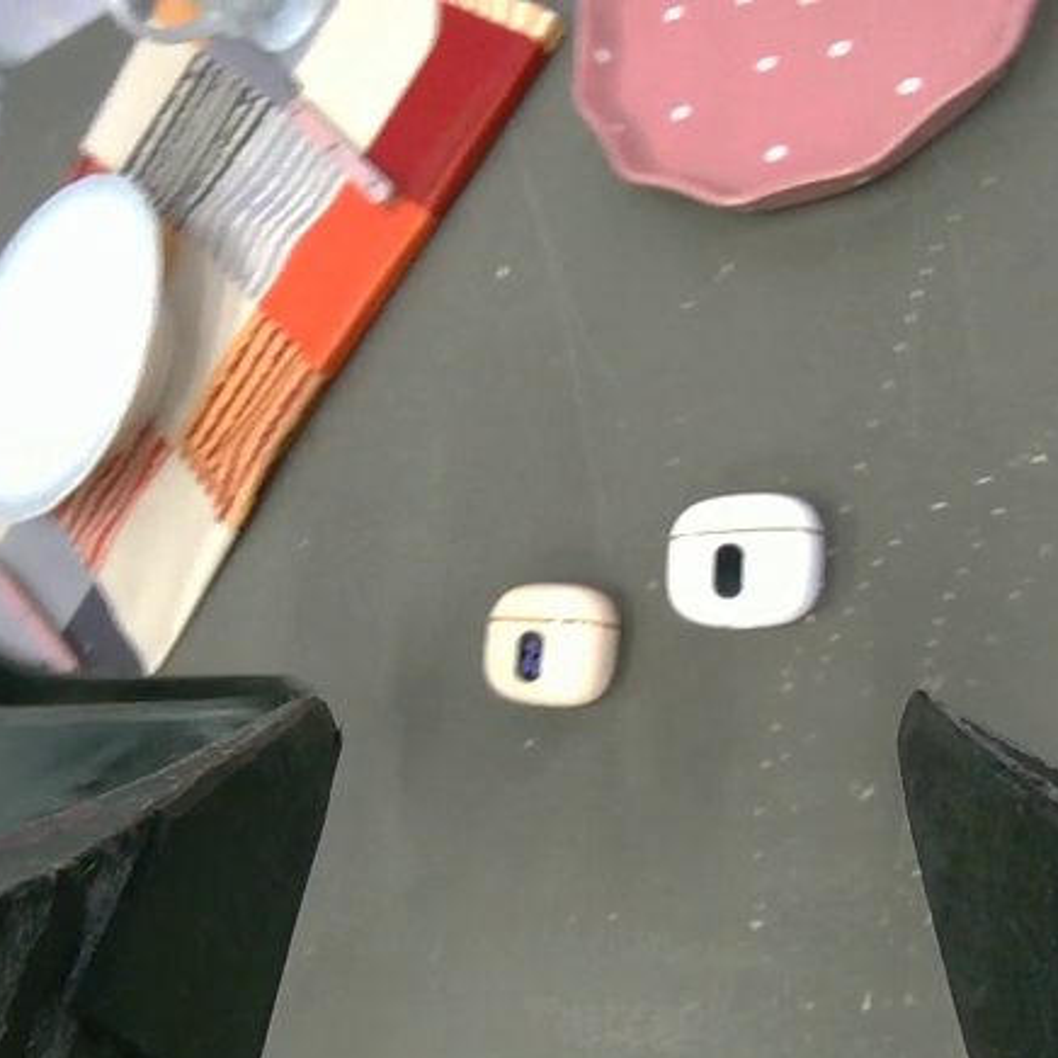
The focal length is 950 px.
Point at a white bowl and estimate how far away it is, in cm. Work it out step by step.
Position in the image: (59, 340)
Opposite edges: (14, 524), (118, 175)
Span in pixels = √((118 − 14)² + (524 − 175)²) = 364 px
Real span ≈ 20.5 cm
Distance = focal length × real span ÷ span in pixels = 950 × 20.5 ÷ 364 = 53.5 cm
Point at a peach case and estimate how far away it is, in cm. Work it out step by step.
Position in the image: (552, 644)
Opposite edges: (484, 645), (619, 645)
Span in pixels = 619 − 484 = 135 px
Real span ≈ 5.2 cm
Distance = focal length × real span ÷ span in pixels = 950 × 5.2 ÷ 135 = 36.6 cm
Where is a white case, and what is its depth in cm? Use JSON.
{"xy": [746, 561], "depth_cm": 31.2}
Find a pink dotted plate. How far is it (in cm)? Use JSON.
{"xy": [799, 88], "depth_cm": 35.5}
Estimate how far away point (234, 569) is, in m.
0.480
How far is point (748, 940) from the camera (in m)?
0.311
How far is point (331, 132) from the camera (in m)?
0.501
